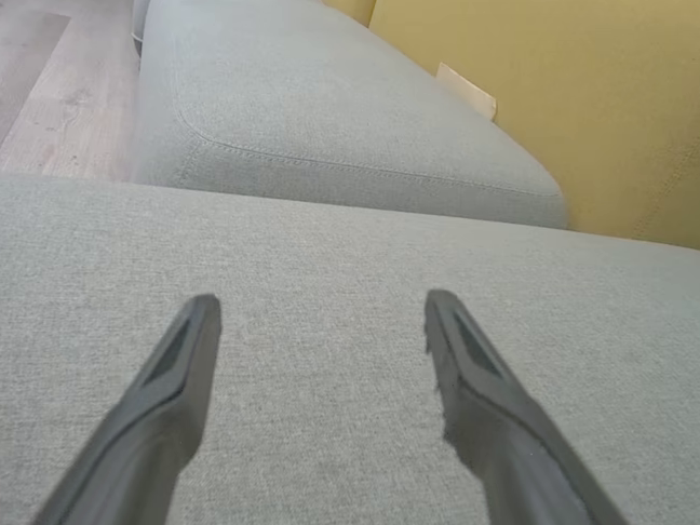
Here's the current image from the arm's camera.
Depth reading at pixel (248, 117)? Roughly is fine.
581 mm.

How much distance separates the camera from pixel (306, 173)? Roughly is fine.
577 mm.

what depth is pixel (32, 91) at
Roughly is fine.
1293 mm.

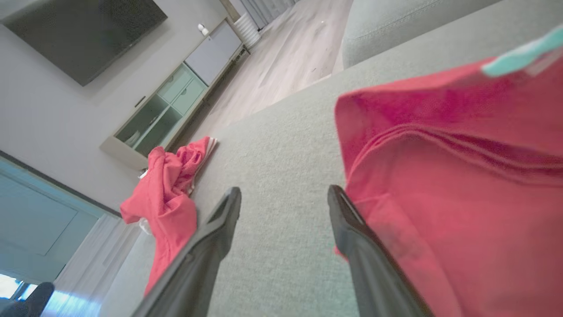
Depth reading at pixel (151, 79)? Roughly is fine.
2206 mm.

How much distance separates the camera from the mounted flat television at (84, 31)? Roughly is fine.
1718 mm.

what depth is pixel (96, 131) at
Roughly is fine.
1813 mm.

